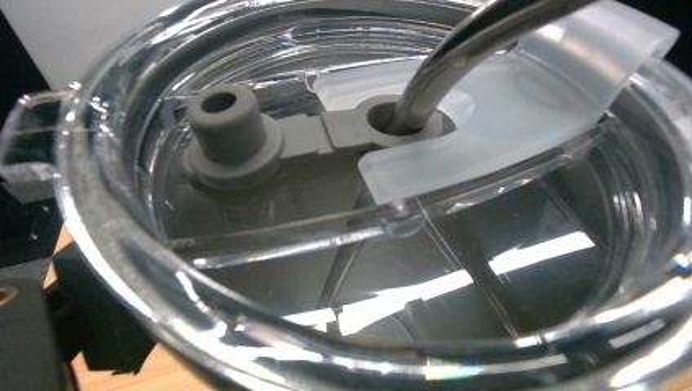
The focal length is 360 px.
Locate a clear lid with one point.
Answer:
[392,245]

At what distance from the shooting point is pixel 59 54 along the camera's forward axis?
3.346ft

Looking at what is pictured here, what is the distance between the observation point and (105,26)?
1031 mm

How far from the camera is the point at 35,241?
1.137 m

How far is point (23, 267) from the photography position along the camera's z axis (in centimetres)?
106.9

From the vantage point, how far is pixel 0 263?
107.8cm

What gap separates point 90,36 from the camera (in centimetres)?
102.9

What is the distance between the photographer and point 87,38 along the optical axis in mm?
1027

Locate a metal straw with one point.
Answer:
(456,56)

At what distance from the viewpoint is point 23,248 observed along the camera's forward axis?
1.118 m
